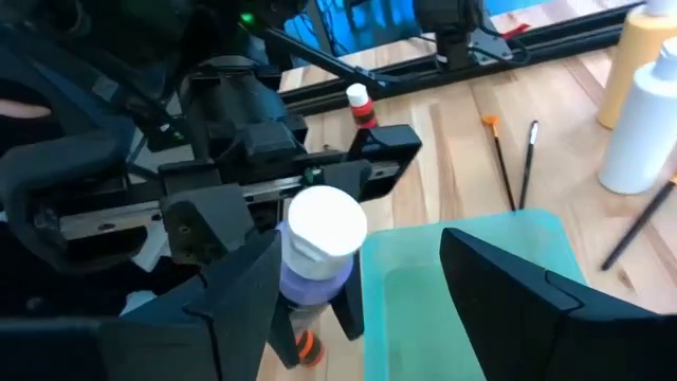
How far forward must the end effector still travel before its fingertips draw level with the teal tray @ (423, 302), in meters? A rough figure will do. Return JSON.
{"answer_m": 0.21}
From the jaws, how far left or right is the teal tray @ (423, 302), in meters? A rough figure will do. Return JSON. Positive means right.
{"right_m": 0.08}
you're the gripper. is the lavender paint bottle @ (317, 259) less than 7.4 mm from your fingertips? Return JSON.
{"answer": false}
